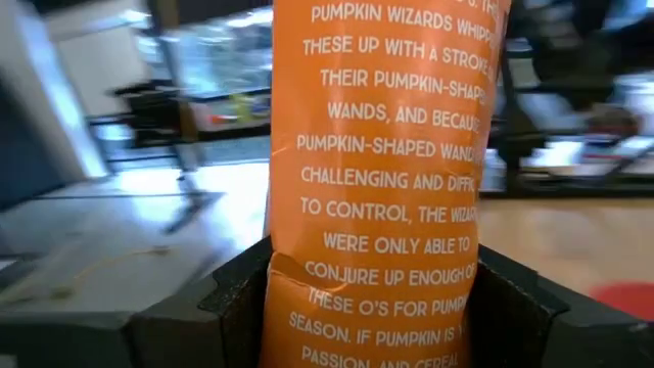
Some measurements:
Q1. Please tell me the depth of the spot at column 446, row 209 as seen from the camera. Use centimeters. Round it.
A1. 7 cm, roughly.

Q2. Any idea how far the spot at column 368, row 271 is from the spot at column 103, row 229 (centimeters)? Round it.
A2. They're about 340 cm apart.

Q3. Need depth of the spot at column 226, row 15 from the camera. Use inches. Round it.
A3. 119 in, roughly.

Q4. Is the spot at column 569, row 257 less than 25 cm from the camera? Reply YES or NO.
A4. NO.

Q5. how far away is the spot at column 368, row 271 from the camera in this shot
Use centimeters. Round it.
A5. It's roughly 7 cm from the lens.

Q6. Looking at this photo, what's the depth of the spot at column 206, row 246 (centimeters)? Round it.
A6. 232 cm, roughly.

